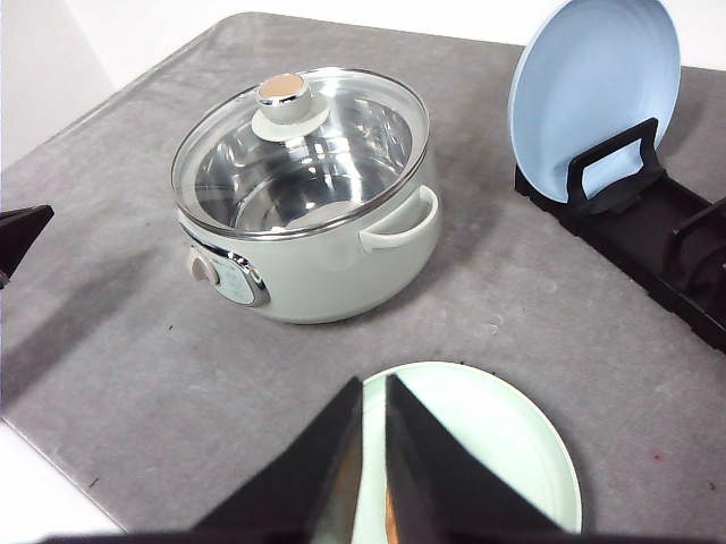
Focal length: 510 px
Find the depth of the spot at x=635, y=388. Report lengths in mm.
410 mm
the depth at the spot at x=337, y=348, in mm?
479 mm
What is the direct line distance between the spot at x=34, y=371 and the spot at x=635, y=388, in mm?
561 mm
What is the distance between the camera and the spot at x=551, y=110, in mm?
496 mm
